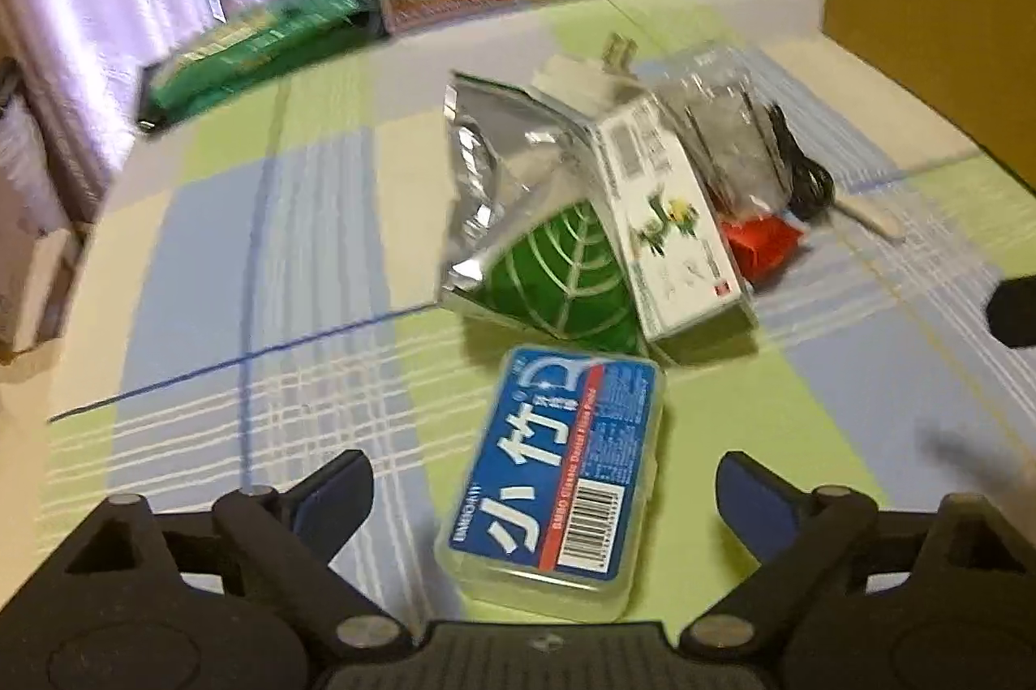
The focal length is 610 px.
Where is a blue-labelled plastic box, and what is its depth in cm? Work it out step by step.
Position in the image: (555, 479)
Endpoints: (473, 463), (647, 498)
Size in pixels = √((647 − 473)² + (498 − 463)²) = 177 px
True size ≈ 5.2 cm
Depth = focal length × true size / size in pixels = 610 × 5.2 / 177 = 17.9 cm
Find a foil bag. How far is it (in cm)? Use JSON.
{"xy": [526, 223], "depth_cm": 22.5}
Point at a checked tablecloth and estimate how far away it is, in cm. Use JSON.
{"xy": [226, 297], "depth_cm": 27.9}
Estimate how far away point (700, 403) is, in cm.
22.1
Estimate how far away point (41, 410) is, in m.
0.565
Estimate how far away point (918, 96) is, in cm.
36.0
